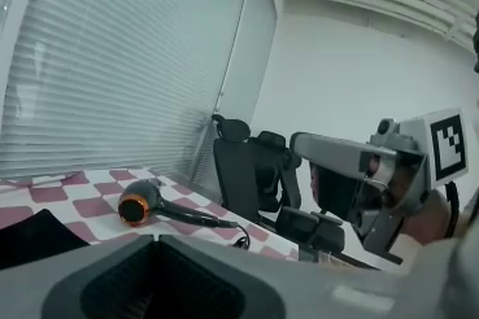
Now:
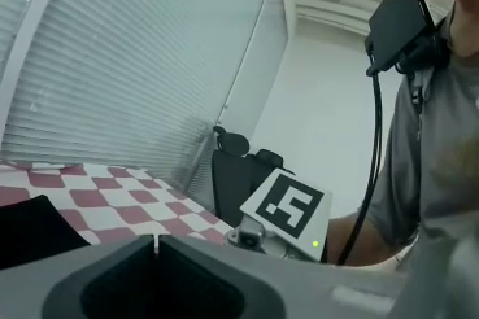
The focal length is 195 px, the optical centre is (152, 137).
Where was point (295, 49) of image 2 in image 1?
[285, 27]
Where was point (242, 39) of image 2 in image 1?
[230, 23]
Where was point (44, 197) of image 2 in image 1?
[47, 212]
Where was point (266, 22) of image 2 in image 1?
[253, 3]
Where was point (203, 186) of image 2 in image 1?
[208, 174]
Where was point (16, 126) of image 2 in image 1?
[10, 143]
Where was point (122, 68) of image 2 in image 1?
[111, 68]
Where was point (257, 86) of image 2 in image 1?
[251, 68]
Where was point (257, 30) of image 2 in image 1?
[245, 12]
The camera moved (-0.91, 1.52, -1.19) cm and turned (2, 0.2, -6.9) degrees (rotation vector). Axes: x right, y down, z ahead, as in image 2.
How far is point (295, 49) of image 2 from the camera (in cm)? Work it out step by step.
In image 1: (285, 27)
Lens distortion: too large to triangulate
Depth by eye ~ 184.9 cm
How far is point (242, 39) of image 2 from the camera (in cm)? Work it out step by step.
In image 1: (230, 23)
Lens distortion: too large to triangulate
Depth by eye ~ 103.4 cm
